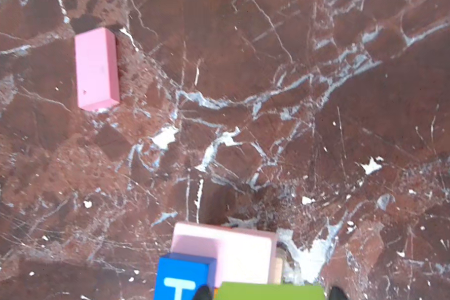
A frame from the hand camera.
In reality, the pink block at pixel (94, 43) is 0.033 m wide.
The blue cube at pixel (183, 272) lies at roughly 0.180 m from the camera.
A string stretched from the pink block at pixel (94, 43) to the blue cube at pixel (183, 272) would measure 0.193 m.
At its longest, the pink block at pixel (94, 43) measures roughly 0.064 m.
